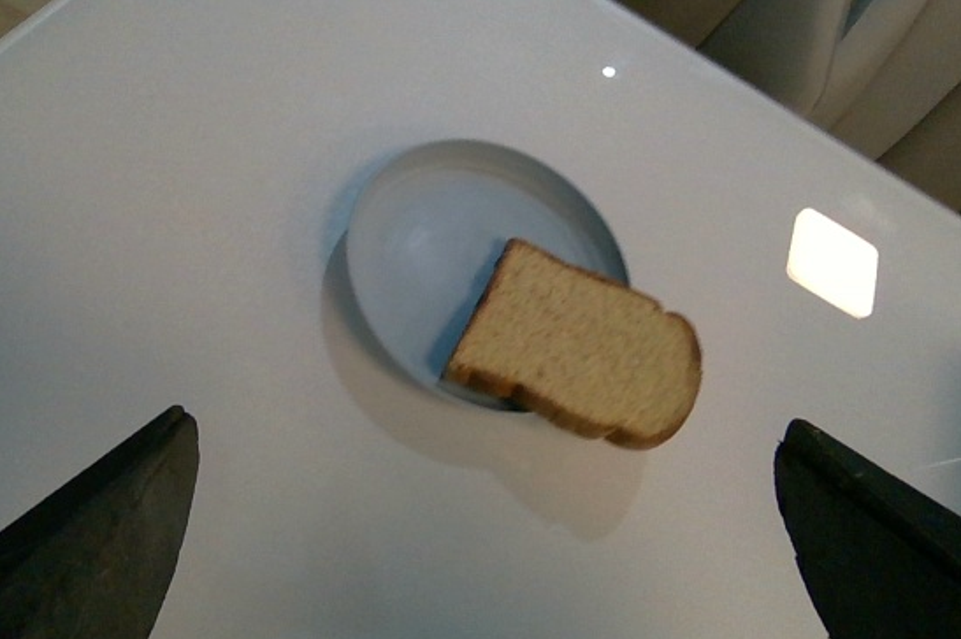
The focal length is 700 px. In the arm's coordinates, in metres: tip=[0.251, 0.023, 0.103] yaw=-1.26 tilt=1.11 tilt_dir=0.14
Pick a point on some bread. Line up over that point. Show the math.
Bread: pixel (578, 364)
Going straight down, the gripper lands at: (227, 630)
Error right in the picture: about 0.179 m
Error up in the picture: about 0.147 m
Picture right, in the arm's axes = (cos(yaw), sin(yaw)) = (cos(-1.26), sin(-1.26)) = (0.306, -0.952)
Picture up, in the arm's axes = (-sin(yaw), cos(yaw)) = (0.952, 0.306)
Move = error right * picture right + error up * picture up = 0.179 * (0.306, -0.952) + 0.147 * (0.952, 0.306) = (0.195, -0.125) m
Target = tip + move = (0.251, 0.023) + (0.195, -0.125) = (0.446, -0.102) m
Distance to move = sqrt(0.195^2 + (-0.125)^2) = 0.232 m
Lined up to begin with (within 0.02 m)? 0.232 >= 0.02, so no
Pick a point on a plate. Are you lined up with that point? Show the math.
Plate: pixel (420, 234)
Going straight down, the gripper lands at: (227, 630)
Error right in the picture: about 0.089 m
Error up in the picture: about 0.244 m
Picture right, in the arm's axes = (cos(yaw), sin(yaw)) = (cos(-1.26), sin(-1.26)) = (0.306, -0.952)
Picture up, in the arm's axes = (-sin(yaw), cos(yaw)) = (0.952, 0.306)
Move = error right * picture right + error up * picture up = 0.089 * (0.306, -0.952) + 0.244 * (0.952, 0.306) = (0.260, -0.010) m
Target = tip + move = (0.251, 0.023) + (0.260, -0.010) = (0.511, 0.013) m
Distance to move = sqrt(0.260^2 + (-0.010)^2) = 0.260 m
Lined up (within 0.02 m)? 0.260 >= 0.02, so no
